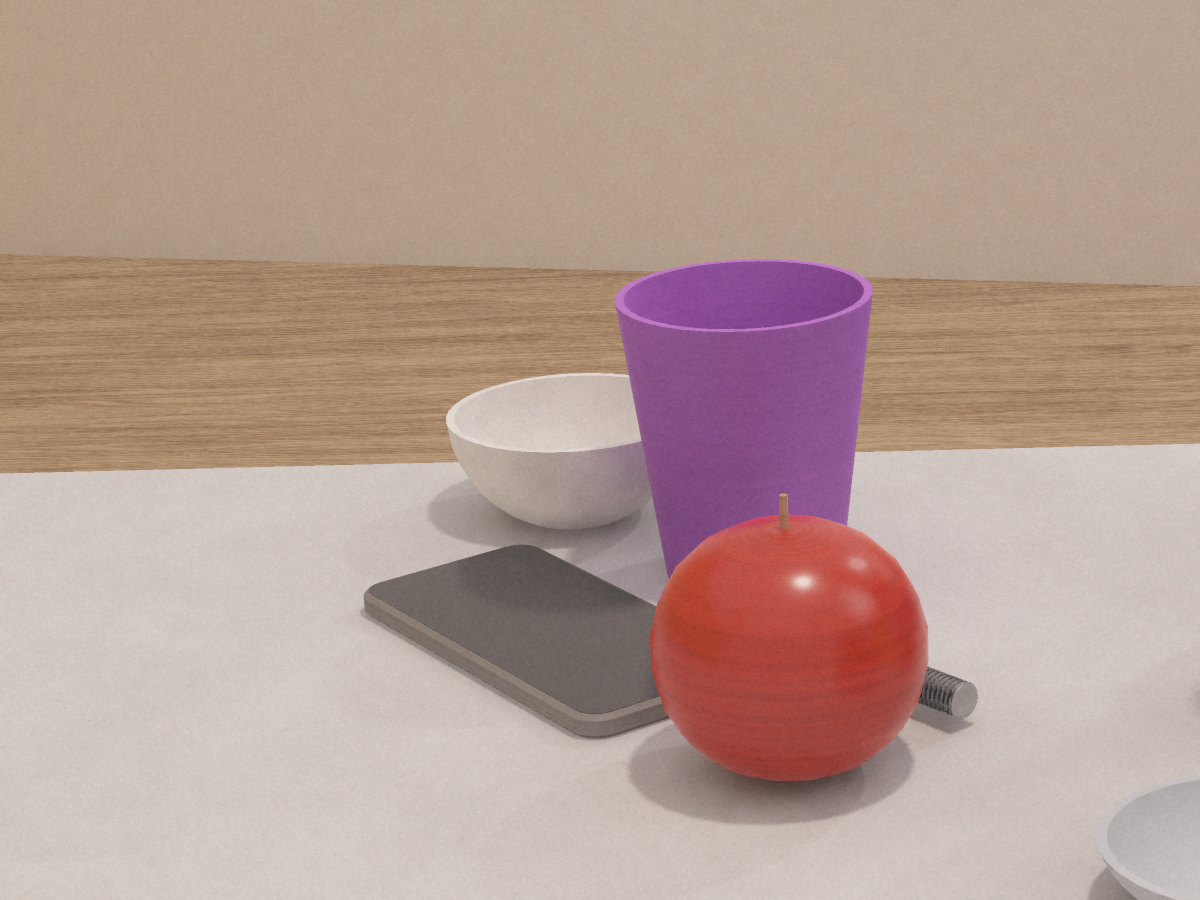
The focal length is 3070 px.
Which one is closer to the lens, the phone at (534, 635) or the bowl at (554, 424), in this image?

The phone.

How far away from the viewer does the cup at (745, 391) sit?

3.3 ft.

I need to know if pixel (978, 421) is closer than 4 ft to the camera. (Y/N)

N.

